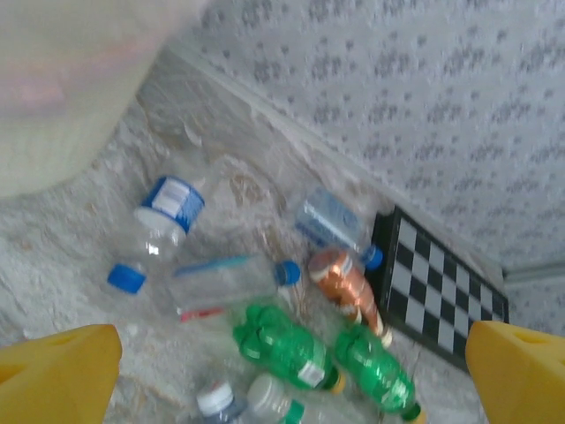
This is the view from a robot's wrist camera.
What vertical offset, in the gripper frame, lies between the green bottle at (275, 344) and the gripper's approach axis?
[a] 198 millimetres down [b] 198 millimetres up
a
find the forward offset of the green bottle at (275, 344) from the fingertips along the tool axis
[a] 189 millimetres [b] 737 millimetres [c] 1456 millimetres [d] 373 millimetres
a
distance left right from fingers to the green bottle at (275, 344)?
15 millimetres left.
